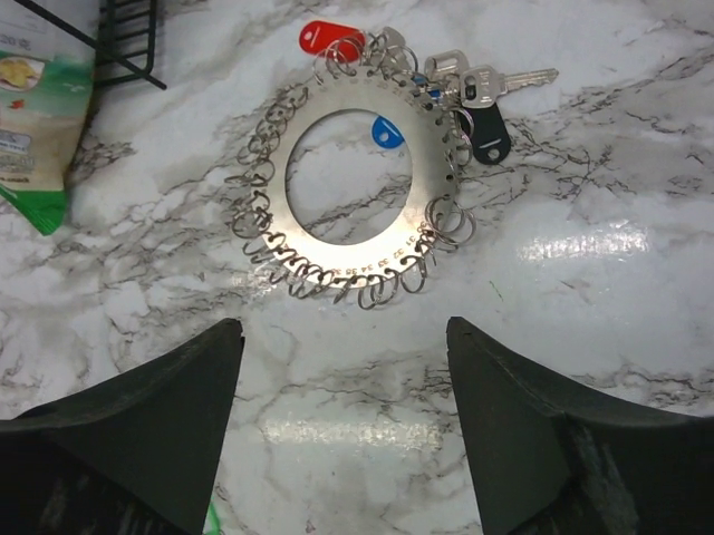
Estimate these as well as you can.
**Question:** The gripper stays where it is. In which sideways direction in the picture should the blue tag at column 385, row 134 be moved to line up with it?
**Answer:** left

**Question:** Determine whether the gripper, moving straight ahead, would miss the red key by more than 2 in. Is it so? Answer yes or no.
**Answer:** No.

**Question:** left or right: the green packet position relative to gripper in the image?
**Answer:** left

**Question:** Suppose the gripper extends 20 in forward. Do the fingertips end up short of the point level with the green packet? Answer yes or no.
**Answer:** No.

**Question:** Which direction on screen, down or up, brings the red key to the blue tag?
**Answer:** down

